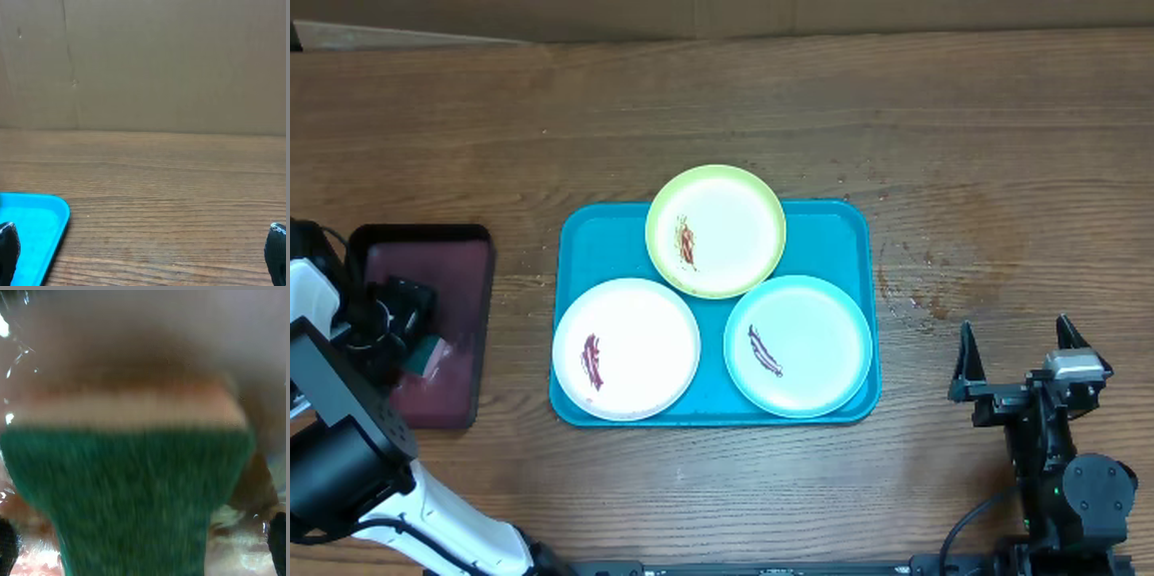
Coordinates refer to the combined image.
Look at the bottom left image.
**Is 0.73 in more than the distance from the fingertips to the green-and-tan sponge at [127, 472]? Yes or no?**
No

